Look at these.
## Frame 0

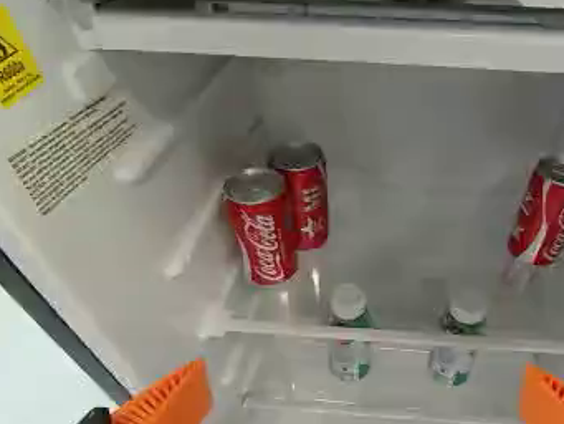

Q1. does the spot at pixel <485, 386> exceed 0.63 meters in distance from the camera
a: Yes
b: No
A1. b: No

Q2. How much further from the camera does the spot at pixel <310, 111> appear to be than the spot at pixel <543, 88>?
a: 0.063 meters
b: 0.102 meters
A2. b: 0.102 meters

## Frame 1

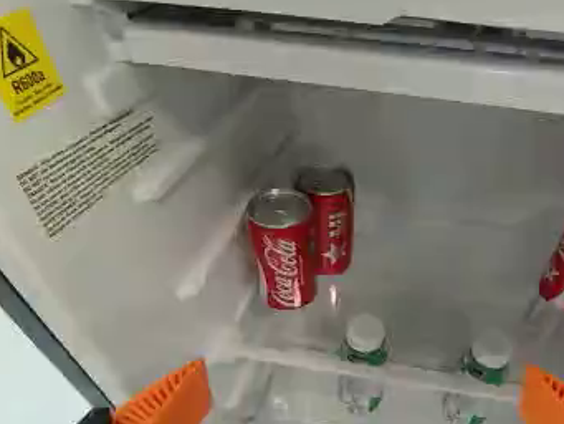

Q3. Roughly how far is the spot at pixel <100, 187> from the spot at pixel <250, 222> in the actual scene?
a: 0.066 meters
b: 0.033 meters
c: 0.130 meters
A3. c: 0.130 meters

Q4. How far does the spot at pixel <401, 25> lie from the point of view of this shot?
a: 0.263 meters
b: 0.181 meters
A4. b: 0.181 meters

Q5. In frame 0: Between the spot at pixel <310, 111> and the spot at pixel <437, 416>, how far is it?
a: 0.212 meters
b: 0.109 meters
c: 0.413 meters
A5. c: 0.413 meters

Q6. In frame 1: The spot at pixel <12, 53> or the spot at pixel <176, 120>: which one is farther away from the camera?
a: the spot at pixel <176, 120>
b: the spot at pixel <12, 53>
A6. a: the spot at pixel <176, 120>

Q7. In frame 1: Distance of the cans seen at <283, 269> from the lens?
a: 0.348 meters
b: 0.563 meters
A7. a: 0.348 meters

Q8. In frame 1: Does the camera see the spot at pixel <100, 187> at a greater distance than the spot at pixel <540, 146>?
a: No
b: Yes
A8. a: No

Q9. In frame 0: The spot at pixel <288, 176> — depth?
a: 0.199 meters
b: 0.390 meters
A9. b: 0.390 meters

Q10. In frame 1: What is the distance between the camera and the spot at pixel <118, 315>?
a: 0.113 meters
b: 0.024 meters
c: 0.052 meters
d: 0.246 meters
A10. d: 0.246 meters

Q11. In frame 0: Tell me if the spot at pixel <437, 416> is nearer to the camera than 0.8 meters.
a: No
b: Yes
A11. b: Yes

